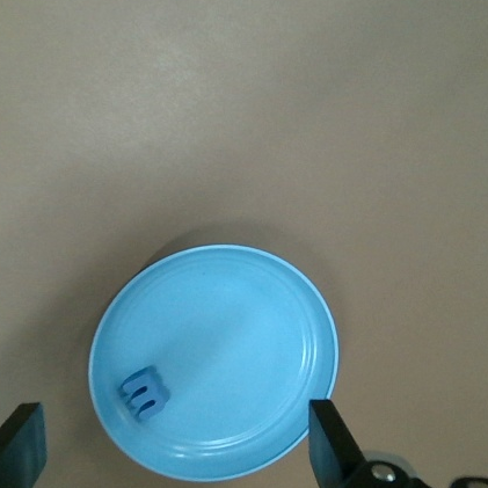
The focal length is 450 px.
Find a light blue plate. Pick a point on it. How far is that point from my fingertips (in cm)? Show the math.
Where the fingertips would meet: at (178, 407), depth ~ 16.4 cm
Light blue plate: at (232, 326), depth ~ 36.7 cm
Ahead = object depth - fingertip depth = 36.7 - 16.4 = 20.3 cm
Right of the fingertips ~ 3.1 cm
Down from the fingertips ~ 0.7 cm
Total distance = sqrt(ahead**2 + right**2 + down**2) = sqrt(20.3**2 + 3.1**2 + 0.7**2) = 20.5 cm
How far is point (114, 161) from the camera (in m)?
0.332
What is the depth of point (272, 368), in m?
0.378
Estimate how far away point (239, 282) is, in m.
0.360
